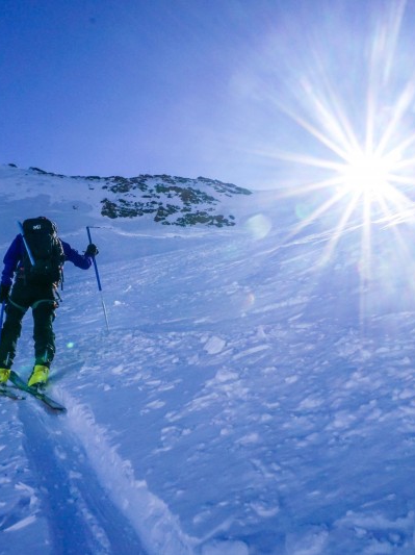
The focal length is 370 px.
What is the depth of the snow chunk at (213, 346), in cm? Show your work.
Edges: (203, 345), (226, 345)
Physical size ≈ 28.9 cm
Size in the image = 226 − 203 = 23 px
Depth = focal length × physical size / size in the image = 370 × 28.9 / 23 = 464.9 cm
